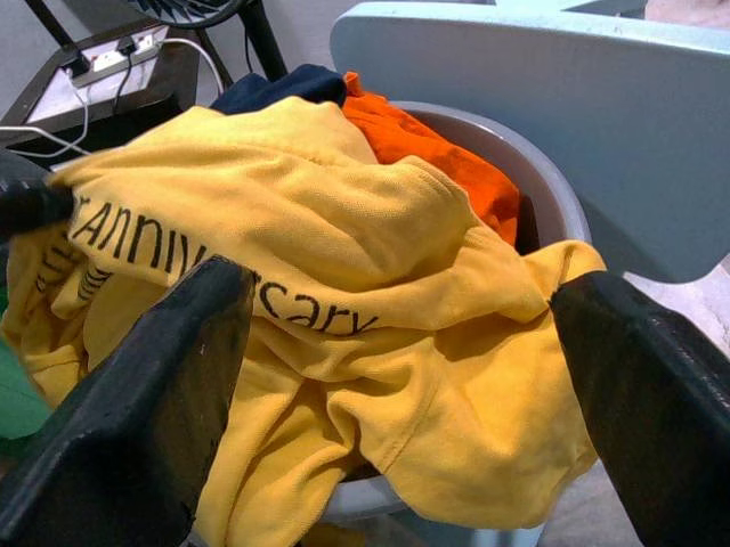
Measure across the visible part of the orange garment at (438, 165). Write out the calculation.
Physical span ≈ 15.3 cm
Edge pixels: (346, 103), (517, 218)
Apparent span = √((517 - 346)² + (218 - 103)²) = 206 px
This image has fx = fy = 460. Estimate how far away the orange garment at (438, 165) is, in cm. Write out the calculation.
Distance = focal length · physical span / apparent span = 460 · 15.3 / 206 = 34.2 cm
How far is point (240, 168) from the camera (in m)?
0.226
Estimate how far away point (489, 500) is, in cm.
20.9
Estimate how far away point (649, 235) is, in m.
0.361
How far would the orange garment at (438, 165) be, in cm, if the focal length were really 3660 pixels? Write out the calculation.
Distance = focal length · physical span / apparent span = 3660 · 15.3 / 206 = 271.8 cm
